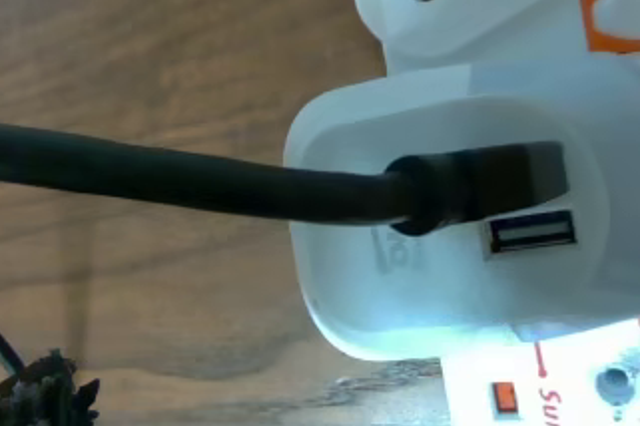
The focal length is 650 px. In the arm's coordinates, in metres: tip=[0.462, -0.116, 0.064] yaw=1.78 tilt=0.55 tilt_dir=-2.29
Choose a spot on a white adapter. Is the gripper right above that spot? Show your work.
White adapter: at (539, 273)
Going straight down, the gripper lands at: (415, 363)
Gap right in the image ~ 0.022 m
Gap up in the image ~ 0.018 m
Image right, in the arm's axes = (cos(yaw), sin(yaw)) = (cos(1.78), sin(1.78)) = (-0.208, 0.978)
Image up, in the arm's axes = (-sin(yaw), cos(yaw)) = (-0.978, -0.208)
Move = gap right * image right + gap up * image up = 0.022 * (-0.208, 0.978) + 0.018 * (-0.978, -0.208) = (-0.022, 0.018) m
Target = tip + move = (0.462, -0.116) + (-0.022, 0.018) = (0.440, -0.098) m
Length of the move = sqrt((-0.022)**2 + 0.018**2) = 0.028 m
Lined up (within 0.02 m)? 0.028 >= 0.02, so no
